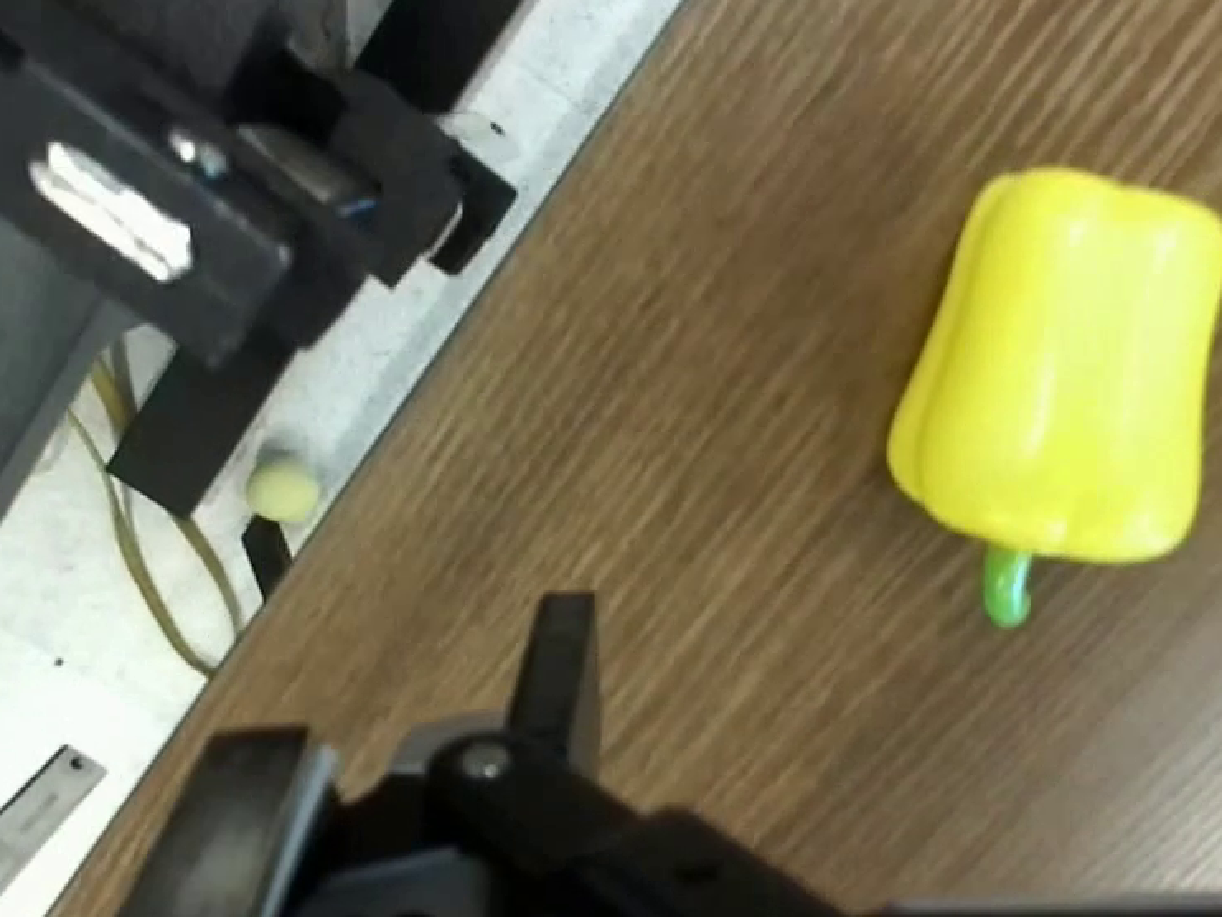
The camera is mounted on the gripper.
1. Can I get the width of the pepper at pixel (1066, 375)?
0.050 m.
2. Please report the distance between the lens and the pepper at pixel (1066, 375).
0.192 m.
